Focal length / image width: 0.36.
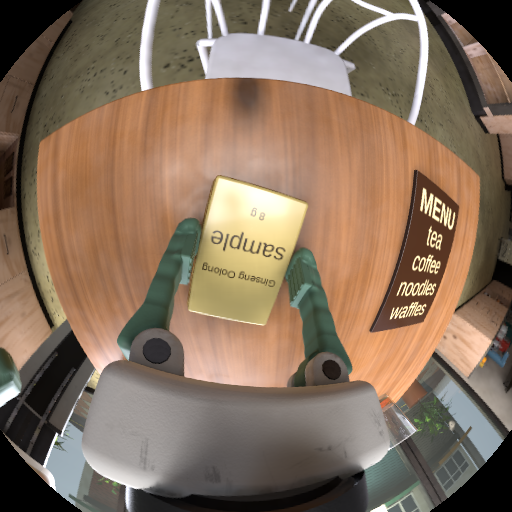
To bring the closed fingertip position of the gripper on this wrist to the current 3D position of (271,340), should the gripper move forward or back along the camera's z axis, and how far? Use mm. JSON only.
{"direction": "forward", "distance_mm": 47}

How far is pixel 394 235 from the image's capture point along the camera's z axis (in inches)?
6.47

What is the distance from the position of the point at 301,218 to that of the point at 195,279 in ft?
0.30

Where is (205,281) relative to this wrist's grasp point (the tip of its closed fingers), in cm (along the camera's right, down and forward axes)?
(-3.1, 2.3, 0.1)

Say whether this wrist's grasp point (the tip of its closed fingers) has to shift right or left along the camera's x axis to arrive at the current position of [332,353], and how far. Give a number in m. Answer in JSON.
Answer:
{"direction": "right", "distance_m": 0.039}

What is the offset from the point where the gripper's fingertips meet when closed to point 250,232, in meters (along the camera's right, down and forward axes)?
(0.003, -0.013, -0.006)

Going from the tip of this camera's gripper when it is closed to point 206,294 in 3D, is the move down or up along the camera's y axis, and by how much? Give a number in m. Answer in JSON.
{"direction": "down", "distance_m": 0.034}

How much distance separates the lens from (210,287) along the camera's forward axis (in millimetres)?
139

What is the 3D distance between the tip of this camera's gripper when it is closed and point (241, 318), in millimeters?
58

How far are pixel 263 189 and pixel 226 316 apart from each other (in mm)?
104

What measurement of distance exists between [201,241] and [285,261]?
0.209 ft

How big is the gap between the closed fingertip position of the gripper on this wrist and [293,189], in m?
0.06

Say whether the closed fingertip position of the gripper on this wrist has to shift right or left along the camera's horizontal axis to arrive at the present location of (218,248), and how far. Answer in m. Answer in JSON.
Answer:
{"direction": "left", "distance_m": 0.019}

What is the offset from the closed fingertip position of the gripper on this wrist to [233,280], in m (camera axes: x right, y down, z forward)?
(-0.010, 0.022, 0.003)

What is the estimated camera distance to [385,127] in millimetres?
127

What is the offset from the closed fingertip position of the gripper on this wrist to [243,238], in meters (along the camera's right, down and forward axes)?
(-0.002, -0.009, -0.005)

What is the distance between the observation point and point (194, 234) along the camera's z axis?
111 millimetres

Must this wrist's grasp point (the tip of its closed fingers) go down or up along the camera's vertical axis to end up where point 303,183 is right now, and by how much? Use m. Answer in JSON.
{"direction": "up", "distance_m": 0.055}

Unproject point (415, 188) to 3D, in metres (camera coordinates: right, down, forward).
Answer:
(0.179, -0.076, 0.145)

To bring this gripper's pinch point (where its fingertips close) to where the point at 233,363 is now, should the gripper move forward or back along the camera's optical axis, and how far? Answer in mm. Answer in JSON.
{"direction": "forward", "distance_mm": 52}
